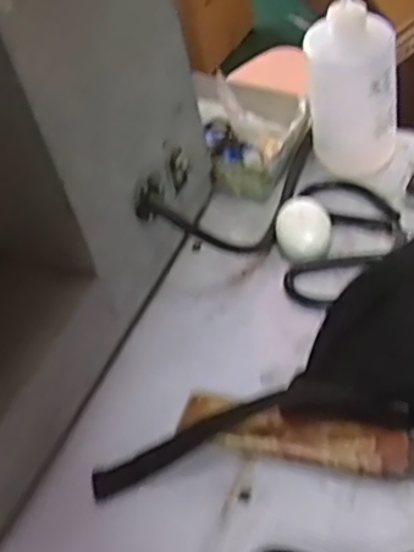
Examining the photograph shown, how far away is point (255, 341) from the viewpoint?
0.60 m

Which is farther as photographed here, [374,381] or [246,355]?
[246,355]

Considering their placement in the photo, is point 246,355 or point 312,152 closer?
point 246,355

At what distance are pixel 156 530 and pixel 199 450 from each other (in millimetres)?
58

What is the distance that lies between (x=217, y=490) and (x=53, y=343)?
155mm

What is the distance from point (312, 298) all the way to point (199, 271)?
105mm

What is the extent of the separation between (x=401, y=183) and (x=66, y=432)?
365mm

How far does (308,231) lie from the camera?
64.3cm

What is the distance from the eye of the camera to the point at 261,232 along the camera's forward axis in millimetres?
663

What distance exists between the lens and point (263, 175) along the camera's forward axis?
0.67 metres

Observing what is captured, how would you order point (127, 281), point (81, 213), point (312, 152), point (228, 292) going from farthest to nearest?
point (312, 152), point (228, 292), point (127, 281), point (81, 213)

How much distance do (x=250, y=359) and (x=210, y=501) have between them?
0.376ft

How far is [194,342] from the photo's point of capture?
60.7 centimetres

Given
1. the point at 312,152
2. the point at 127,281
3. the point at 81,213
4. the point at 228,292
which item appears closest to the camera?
the point at 81,213

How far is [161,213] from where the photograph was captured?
583 mm

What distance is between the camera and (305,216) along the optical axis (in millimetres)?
644

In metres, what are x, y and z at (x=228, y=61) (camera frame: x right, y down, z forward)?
(0.069, -0.675, 2.280)

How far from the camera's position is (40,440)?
54.4 centimetres

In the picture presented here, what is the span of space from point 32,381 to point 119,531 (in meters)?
0.12

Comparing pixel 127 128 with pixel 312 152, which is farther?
pixel 312 152

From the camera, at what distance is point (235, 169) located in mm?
667

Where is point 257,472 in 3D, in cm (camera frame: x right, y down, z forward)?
(3.4, 13.1, 52.0)

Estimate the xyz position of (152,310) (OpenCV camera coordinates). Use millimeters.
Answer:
(-46, 28, 638)
